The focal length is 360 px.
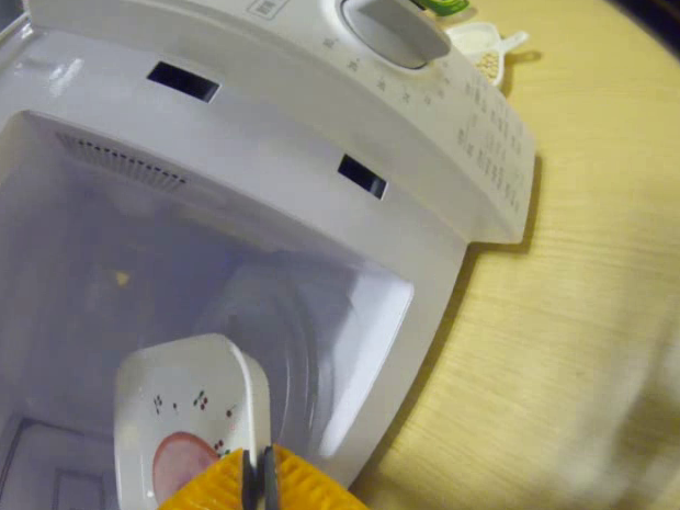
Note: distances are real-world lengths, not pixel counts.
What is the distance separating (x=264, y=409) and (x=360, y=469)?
8.3cm

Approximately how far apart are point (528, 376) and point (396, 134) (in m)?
0.136

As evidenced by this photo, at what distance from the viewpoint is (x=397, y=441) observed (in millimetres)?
178

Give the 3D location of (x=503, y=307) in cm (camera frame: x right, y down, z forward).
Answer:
(9.3, 2.8, 17.9)

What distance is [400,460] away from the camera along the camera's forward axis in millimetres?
169

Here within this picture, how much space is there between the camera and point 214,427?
0.444 ft

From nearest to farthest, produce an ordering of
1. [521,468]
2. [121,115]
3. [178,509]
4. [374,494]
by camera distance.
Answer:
1. [178,509]
2. [121,115]
3. [521,468]
4. [374,494]

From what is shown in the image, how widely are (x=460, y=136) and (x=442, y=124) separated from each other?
0.012 metres

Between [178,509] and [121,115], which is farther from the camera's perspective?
[121,115]

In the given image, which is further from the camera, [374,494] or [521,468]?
[374,494]

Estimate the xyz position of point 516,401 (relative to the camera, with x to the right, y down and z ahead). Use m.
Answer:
(0.093, 0.074, 0.145)

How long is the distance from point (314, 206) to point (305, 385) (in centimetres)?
12.2

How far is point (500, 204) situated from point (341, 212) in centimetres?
7.8

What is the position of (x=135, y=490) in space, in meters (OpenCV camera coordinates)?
(-0.116, 0.161, 0.139)

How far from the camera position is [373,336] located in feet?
0.573

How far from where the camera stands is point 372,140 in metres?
0.129

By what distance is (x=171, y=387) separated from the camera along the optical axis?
0.516 ft

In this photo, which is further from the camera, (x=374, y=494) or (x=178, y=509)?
(x=374, y=494)

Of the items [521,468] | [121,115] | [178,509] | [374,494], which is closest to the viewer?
[178,509]

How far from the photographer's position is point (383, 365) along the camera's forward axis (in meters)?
0.162

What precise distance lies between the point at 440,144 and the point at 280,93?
0.061 meters

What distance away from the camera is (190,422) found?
14.3 centimetres

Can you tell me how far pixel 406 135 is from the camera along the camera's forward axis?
0.121m
